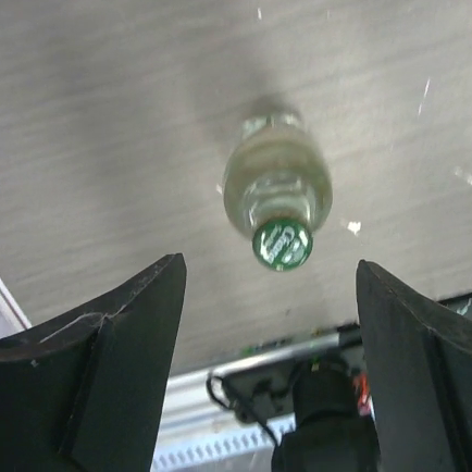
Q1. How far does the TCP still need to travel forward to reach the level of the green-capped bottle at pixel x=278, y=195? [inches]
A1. Around 2.2 in to go.

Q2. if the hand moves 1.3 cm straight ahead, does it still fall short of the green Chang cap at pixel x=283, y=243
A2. Yes

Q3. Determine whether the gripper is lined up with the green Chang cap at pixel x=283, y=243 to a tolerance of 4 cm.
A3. Yes

